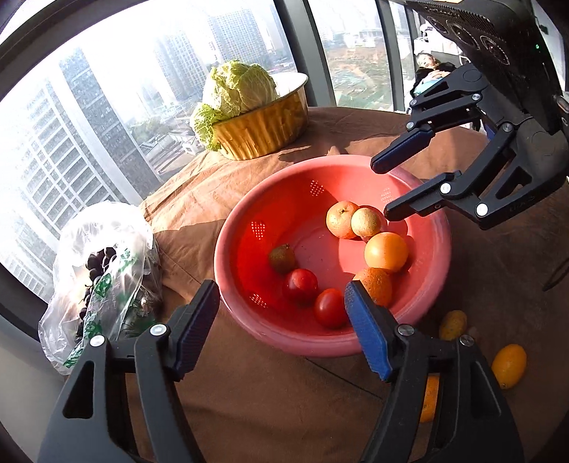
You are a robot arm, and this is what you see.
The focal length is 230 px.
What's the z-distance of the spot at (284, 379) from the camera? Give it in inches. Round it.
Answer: 6
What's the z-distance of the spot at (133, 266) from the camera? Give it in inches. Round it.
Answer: 8
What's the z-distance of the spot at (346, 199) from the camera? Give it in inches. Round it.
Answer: 10
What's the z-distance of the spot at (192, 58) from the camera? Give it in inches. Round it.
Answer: 17
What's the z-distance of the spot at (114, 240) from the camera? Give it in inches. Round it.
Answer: 10
